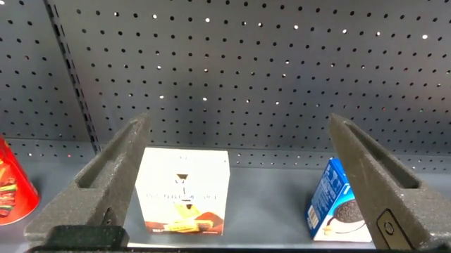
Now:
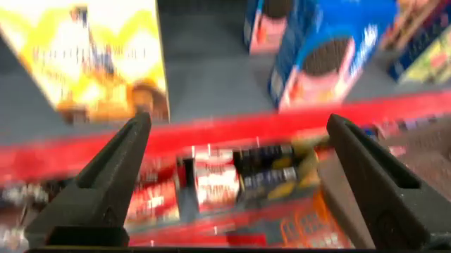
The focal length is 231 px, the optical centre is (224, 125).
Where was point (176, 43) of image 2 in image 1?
[240, 218]
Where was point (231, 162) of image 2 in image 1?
out of view
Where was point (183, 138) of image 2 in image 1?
out of view
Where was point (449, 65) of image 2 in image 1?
out of view
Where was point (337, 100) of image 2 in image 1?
out of view
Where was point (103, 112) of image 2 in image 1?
out of view
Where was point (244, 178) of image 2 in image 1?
out of view
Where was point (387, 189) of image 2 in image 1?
on the gripper
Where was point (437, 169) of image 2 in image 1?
out of view
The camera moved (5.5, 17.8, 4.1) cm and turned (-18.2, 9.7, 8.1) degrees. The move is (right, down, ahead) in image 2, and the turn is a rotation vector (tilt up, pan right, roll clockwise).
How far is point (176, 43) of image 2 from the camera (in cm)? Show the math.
Match in image 1: (240, 218)
Lens distortion: small
Without the rotation = (240, 218) rotated by (18.2, -9.7, -8.1) degrees = (208, 140)
Disparity in y = 140 - 43 = 97 px
Pixels from centre = 140 - 125 = 15 px
Depth = (focal length * move down - pixels from centre * move ahead) / disparity = (231 * 17.8 - 15 * 4.1) / 97 = (4111.8 - 61.5) / 97 = 4050.3 / 97 = 41.8 cm
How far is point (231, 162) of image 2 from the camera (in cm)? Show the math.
Match in image 1: out of view, so can't triangulate
Estimated depth ~ 61.1 cm
